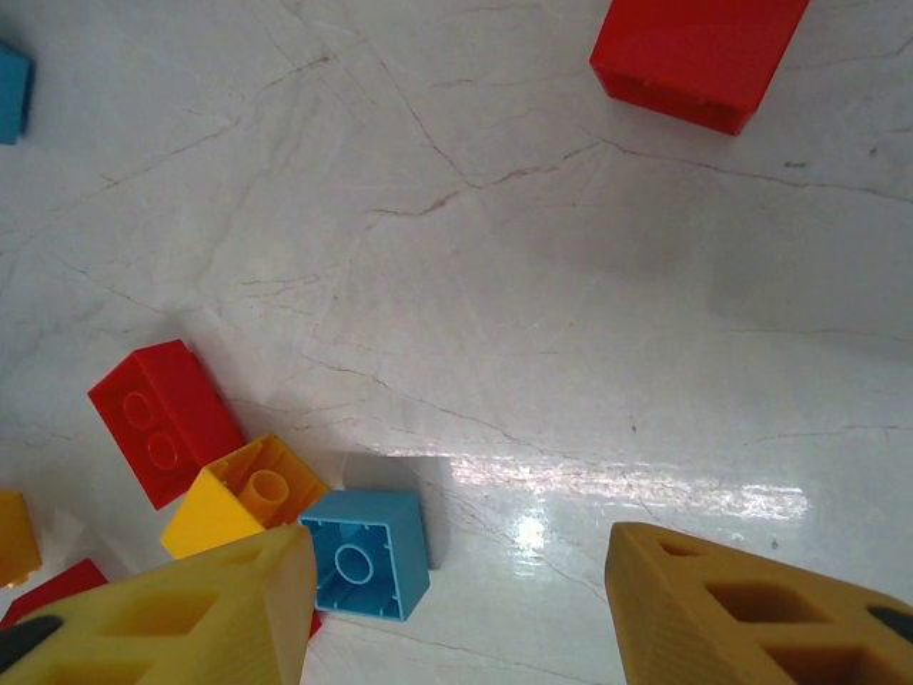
- A gripper sweeps horizontally across the image from the left edge to the right edge. Which does it pass first, the red lego at pixel (83, 577) or the blue lego at pixel (368, 535)?
- the red lego
- In top-left-origin pixel coordinates, is the y of the red block at pixel (166, 417) minus the y of the blue lego at pixel (368, 535) positive or negative?
- negative
- Does the left side of the frame lie nearer to the red block at pixel (166, 417) than the right side does?
- yes
- After swapping the yellow lego at pixel (258, 488) with the red lego at pixel (83, 577), is the yellow lego at pixel (258, 488) on the left or right side of the red lego at pixel (83, 577), as seen by the camera?
- left
- If the blue lego at pixel (368, 535) gets picked up only if it is not farther from the camera than the red lego at pixel (83, 577), does the blue lego at pixel (368, 535) get picked up?
- yes
